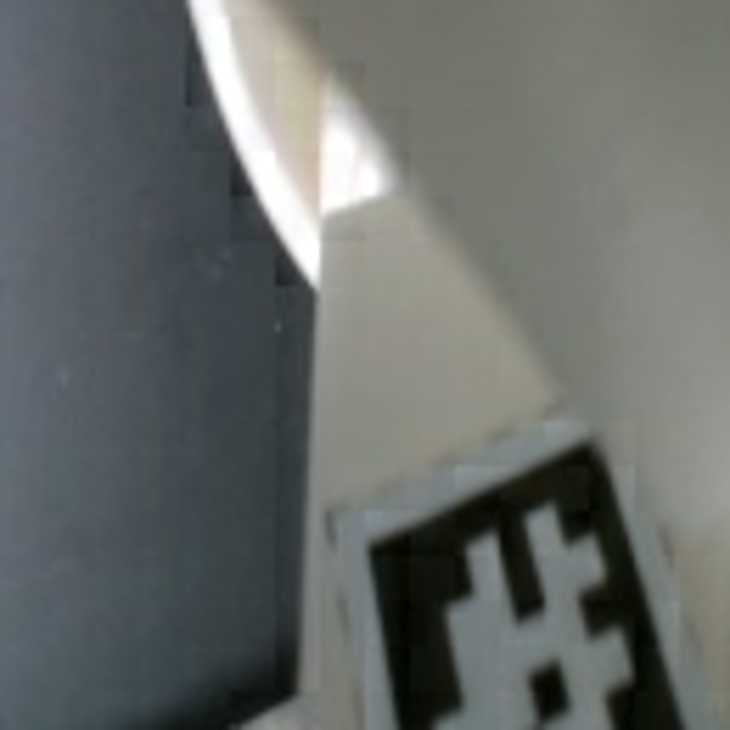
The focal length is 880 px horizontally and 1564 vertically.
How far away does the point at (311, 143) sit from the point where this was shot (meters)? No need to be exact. 0.11 meters.
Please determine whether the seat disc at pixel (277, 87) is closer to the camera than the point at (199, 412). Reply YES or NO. YES.
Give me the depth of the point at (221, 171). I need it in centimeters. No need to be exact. 14 centimeters.
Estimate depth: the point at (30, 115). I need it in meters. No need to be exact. 0.14 meters.
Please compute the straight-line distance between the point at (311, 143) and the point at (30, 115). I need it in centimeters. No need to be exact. 5 centimeters.
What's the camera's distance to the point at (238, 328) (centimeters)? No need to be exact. 16 centimeters.
